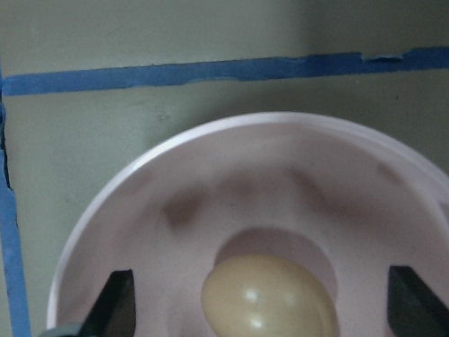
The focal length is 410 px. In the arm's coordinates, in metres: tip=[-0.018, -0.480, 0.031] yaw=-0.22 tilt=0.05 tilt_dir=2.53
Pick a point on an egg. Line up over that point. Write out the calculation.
Egg: pixel (268, 304)
Going straight down, the gripper lands at: (257, 269)
Error right in the image ≈ 0.004 m
Error up in the image ≈ -0.011 m
Image right, in the arm's axes = (cos(yaw), sin(yaw)) = (cos(-0.22), sin(-0.22)) = (0.976, -0.218)
Image up, in the arm's axes = (-sin(yaw), cos(yaw)) = (0.218, 0.976)
Move = error right * image right + error up * image up = 0.004 * (0.976, -0.218) + (-0.011) * (0.218, 0.976) = (0.002, -0.012) m
Target = tip + move = (-0.018, -0.480) + (0.002, -0.012) = (-0.016, -0.492) m
Length of the move = sqrt(0.002^2 + (-0.012)^2) = 0.012 m
Lined up before the move (within 0.02 m)? 0.012 < 0.02, so yes
